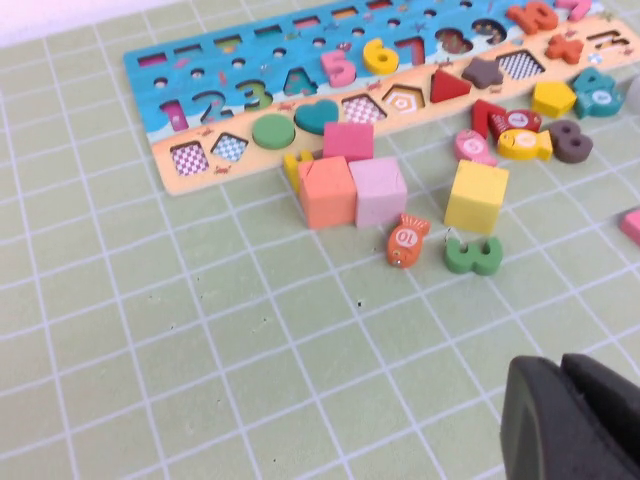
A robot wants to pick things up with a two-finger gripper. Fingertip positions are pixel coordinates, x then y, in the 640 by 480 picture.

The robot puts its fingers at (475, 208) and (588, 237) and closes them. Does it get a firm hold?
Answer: No

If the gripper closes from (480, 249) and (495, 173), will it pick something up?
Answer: Yes

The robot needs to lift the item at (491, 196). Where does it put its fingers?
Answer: [[434, 195], [512, 216]]

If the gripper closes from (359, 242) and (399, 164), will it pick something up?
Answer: Yes

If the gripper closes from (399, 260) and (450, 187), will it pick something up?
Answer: No

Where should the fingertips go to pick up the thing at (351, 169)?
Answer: [[291, 188], [412, 199]]

